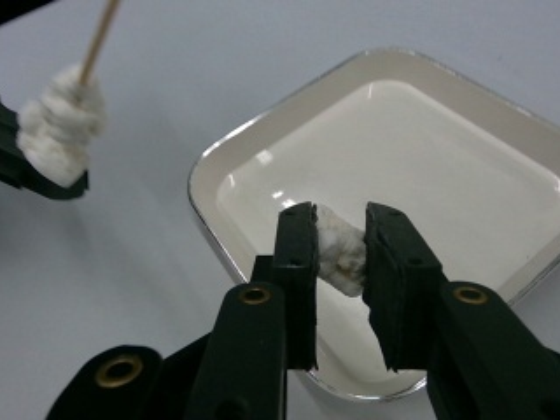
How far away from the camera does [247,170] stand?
215 millimetres

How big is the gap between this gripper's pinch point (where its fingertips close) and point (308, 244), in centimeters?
2.9

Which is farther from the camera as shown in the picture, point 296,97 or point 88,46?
point 88,46

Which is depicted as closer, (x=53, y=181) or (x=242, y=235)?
(x=53, y=181)

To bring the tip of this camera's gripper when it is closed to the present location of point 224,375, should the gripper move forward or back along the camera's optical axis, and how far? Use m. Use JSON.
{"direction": "back", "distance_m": 0.060}

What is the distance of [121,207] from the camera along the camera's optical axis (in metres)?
0.224

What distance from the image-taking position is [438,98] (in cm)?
20.6

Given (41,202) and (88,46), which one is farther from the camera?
(88,46)

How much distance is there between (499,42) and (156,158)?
22.5cm

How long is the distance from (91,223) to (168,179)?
0.160ft

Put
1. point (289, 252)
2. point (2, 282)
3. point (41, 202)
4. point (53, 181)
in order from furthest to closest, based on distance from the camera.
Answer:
1. point (41, 202)
2. point (2, 282)
3. point (53, 181)
4. point (289, 252)

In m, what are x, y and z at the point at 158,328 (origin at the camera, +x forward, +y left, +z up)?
(0.176, 0.054, -0.053)

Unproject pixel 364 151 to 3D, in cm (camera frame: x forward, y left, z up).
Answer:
(20.2, -4.6, 3.1)

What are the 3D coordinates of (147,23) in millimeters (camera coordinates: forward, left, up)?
(343, 116, 165)

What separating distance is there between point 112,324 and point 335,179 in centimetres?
12.8

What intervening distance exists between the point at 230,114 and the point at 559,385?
0.751 ft

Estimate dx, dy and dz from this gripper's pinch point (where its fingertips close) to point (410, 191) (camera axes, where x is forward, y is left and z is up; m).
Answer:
(0.069, -0.046, 0.015)

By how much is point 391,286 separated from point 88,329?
16.0 cm

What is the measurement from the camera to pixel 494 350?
5.2 cm

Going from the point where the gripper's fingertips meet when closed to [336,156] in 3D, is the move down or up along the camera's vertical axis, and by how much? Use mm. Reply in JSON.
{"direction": "up", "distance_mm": 35}

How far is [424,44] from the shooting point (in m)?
0.242

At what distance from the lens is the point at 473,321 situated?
5.9cm

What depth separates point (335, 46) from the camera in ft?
0.862

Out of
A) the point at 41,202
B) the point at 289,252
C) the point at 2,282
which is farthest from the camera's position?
the point at 41,202

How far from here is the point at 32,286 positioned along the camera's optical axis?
207 millimetres

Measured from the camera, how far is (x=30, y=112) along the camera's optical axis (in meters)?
0.140

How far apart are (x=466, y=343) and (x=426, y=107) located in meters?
0.181
